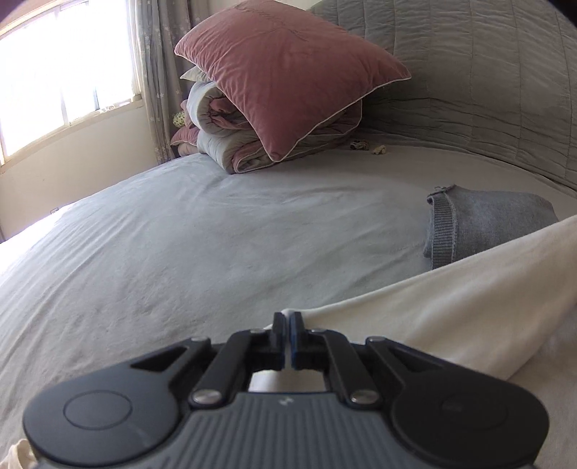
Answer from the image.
In this photo, does the surface at x=445, y=320 lie less than 9.9 centimetres from the point the shot was taken from?
a. No
b. Yes
a
Compute the depth of the surface at x=119, y=57 in camera coordinates.
a. 212.7 centimetres
b. 149.9 centimetres
c. 301.7 centimetres
d. 428.1 centimetres
b
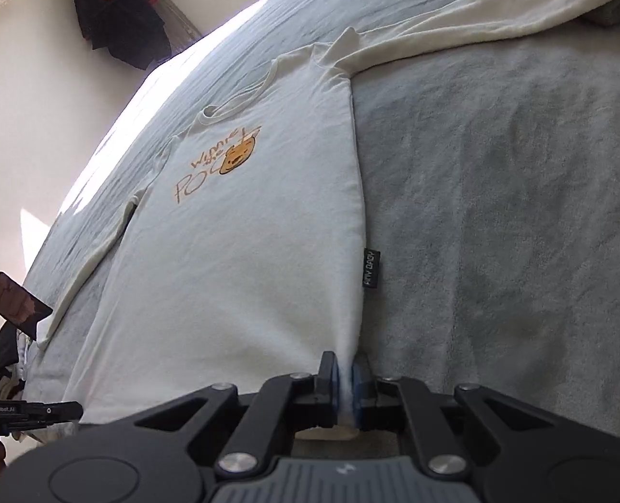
In this photo, does the surface at x=306, y=174 lie less than 51 centimetres from the point the shot was taken from?
a. Yes
b. No
a
Compute the depth of the surface at x=434, y=287 in camera coordinates.
a. 8.6 centimetres
b. 4.6 centimetres
c. 16.2 centimetres
d. 30.6 centimetres
c
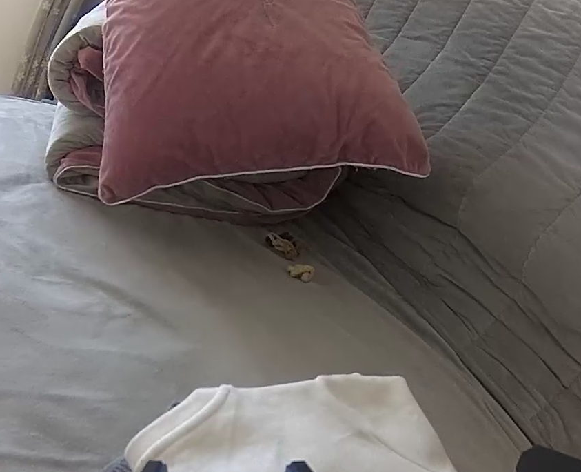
In this photo, does the surface at x=527, y=348 lie less than 100 centimetres from the point the shot was taken from?
a. No
b. Yes
b
Compute the depth of the surface at x=151, y=457 in camera coordinates.
a. 35.1 centimetres
b. 22.4 centimetres
b
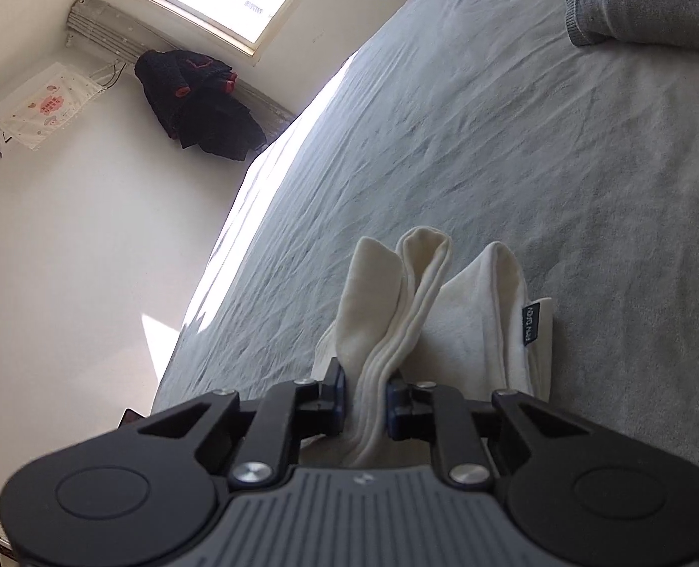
In this photo, does the surface at x=232, y=563 lie less than 2 centimetres from the point the shot was taken from?
a. Yes
b. No
b
Compute the depth of the surface at x=635, y=191 in camera coordinates.
a. 16.2 centimetres
b. 24.5 centimetres
a
